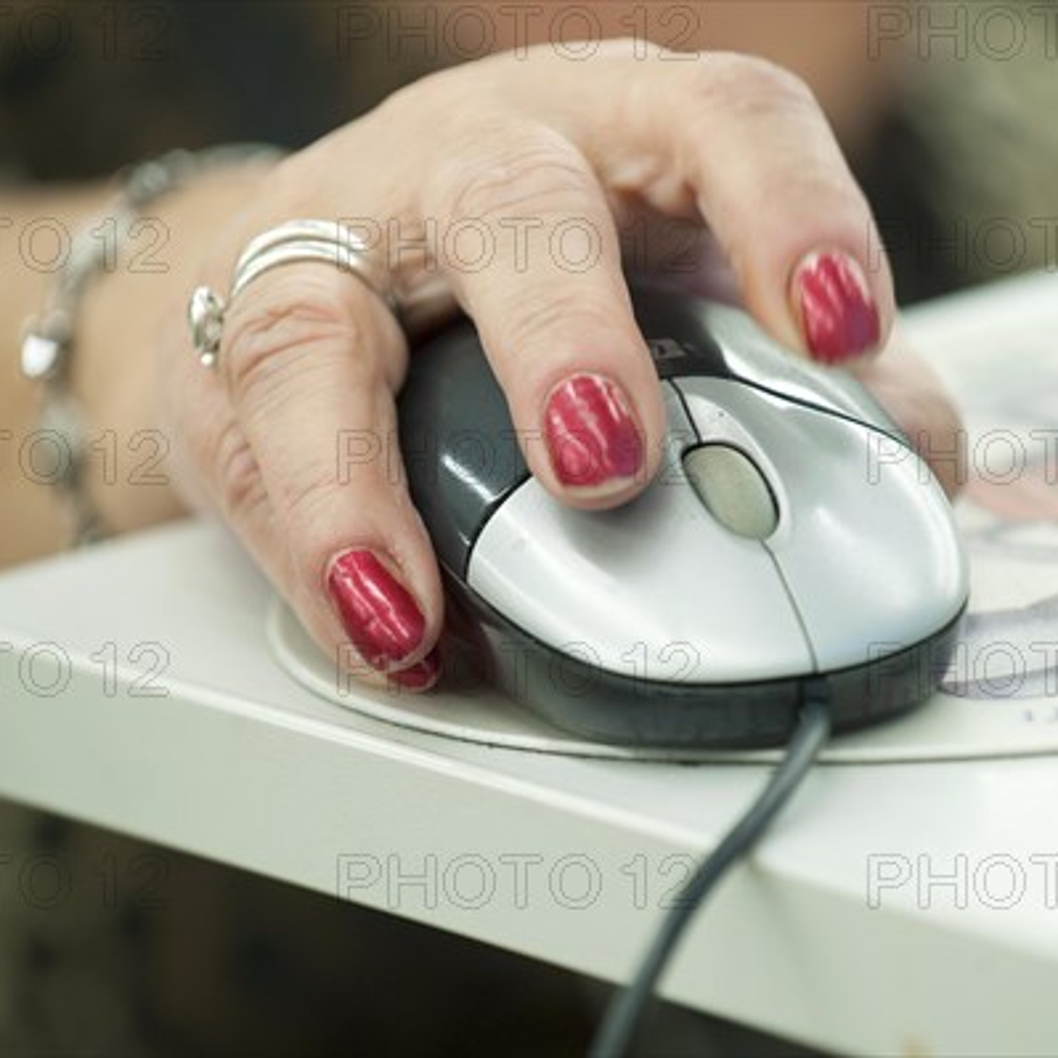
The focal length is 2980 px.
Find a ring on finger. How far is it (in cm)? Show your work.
Location: (279, 255)
Edge pixels: (189, 314), (367, 239)
Span in pixels = sqrt((367 - 189)^2 + (314 - 239)^2) = 193 px
True span: about 2.4 cm
Depth = focal length * true span / span in pixels = 2980 * 2.4 / 193 = 37.1 cm
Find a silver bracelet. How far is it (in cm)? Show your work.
Location: (64, 314)
Edge pixels: (75, 542), (165, 155)
Span in pixels = sqrt((165 - 75)^2 + (542 - 155)^2) = 397 px
True span: about 6.3 cm
Depth = focal length * true span / span in pixels = 2980 * 6.3 / 397 = 47.3 cm
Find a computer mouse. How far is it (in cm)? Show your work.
Location: (690, 550)
Edge pixels: (409, 491), (966, 592)
Span in pixels = sqrt((966 - 409)^2 + (592 - 491)^2) = 566 px
True span: about 6.0 cm
Depth = focal length * true span / span in pixels = 2980 * 6.0 / 566 = 31.6 cm
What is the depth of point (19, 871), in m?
0.56
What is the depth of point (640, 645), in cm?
30.8
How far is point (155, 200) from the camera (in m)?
0.48
